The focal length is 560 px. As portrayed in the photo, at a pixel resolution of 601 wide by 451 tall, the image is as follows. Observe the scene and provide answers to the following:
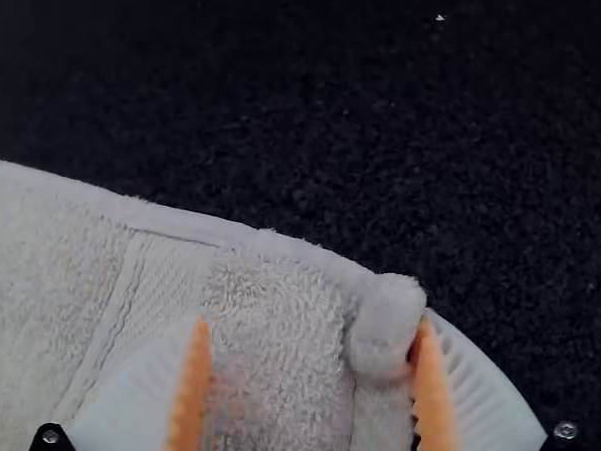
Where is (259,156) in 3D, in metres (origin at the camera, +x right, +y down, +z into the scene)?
(-0.011, -0.018, 0.144)

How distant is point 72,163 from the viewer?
161 mm

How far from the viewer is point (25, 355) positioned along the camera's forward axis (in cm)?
13.0

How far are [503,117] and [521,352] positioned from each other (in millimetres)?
62

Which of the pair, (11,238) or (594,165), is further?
(11,238)

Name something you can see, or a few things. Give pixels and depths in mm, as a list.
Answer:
- towel (273, 316): 118 mm

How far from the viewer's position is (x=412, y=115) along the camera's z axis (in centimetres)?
14.0

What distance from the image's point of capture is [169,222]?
5.47 inches

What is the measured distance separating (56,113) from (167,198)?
6.6 cm

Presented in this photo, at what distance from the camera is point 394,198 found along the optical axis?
0.13 m

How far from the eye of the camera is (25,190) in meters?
0.16

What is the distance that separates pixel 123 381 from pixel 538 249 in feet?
0.30

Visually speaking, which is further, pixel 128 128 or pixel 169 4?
pixel 169 4

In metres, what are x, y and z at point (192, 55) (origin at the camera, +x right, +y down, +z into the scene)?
(-0.035, -0.055, 0.170)

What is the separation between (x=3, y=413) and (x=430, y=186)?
12.9 centimetres

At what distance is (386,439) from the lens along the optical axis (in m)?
0.10

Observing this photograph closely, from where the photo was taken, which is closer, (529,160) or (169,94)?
(529,160)

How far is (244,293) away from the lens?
0.12 meters
